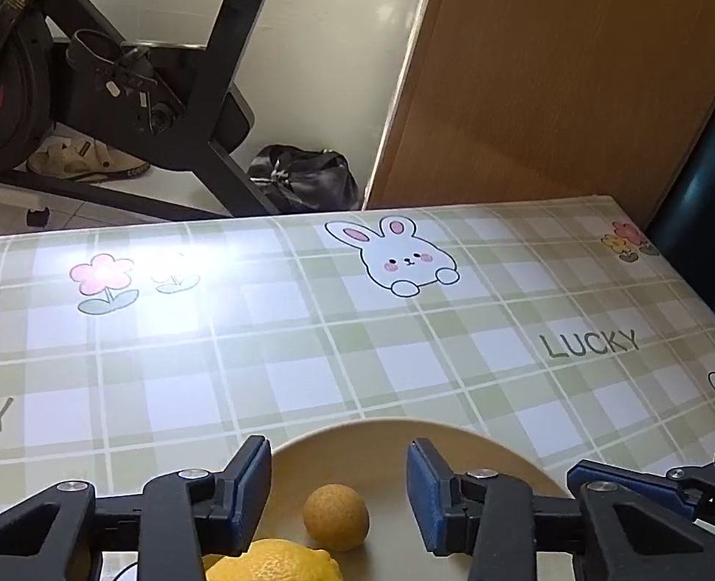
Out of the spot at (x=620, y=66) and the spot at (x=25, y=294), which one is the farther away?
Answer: Probably the spot at (x=620, y=66).
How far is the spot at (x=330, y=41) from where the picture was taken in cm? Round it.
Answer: Roughly 106 cm.
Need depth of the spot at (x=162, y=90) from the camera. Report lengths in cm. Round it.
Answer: About 88 cm.
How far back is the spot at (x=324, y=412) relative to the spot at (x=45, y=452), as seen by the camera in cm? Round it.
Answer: Roughly 6 cm farther from the camera.
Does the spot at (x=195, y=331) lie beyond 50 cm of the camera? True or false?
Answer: false
